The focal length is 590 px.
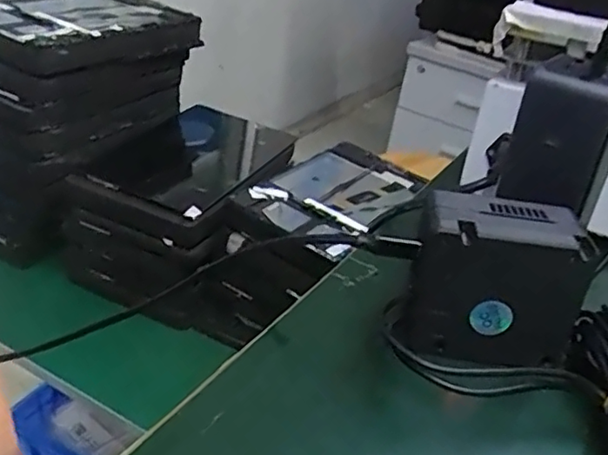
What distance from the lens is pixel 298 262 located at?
1.839 ft

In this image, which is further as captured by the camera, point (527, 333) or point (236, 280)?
point (236, 280)

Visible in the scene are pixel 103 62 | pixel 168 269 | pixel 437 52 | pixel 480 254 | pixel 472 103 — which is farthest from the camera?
pixel 437 52

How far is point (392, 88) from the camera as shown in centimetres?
219.7

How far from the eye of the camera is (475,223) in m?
0.28

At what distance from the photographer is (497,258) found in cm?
27.3

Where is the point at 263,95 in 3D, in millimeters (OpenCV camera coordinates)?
(-143, -473, 2120)

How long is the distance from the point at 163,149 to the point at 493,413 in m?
0.66

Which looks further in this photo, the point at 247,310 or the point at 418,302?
the point at 247,310

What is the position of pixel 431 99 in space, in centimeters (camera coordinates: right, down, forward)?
(32.7, -32.8, 151.6)

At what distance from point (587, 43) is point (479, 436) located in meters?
0.24

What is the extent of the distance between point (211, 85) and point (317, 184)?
4.706 ft

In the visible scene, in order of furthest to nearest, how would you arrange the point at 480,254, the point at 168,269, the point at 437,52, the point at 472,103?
the point at 437,52, the point at 472,103, the point at 168,269, the point at 480,254

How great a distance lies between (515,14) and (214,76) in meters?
1.71

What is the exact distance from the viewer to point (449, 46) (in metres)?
1.45

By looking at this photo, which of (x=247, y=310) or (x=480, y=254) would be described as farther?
(x=247, y=310)

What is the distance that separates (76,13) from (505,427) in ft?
2.06

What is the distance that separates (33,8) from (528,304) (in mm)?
617

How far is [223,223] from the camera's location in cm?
60.7

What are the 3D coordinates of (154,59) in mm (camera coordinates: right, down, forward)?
(-180, -202, 715)

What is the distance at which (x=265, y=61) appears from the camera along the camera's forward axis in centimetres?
202.8

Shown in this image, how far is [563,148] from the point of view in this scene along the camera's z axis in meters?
0.31

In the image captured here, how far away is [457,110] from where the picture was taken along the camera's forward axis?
4.657 ft
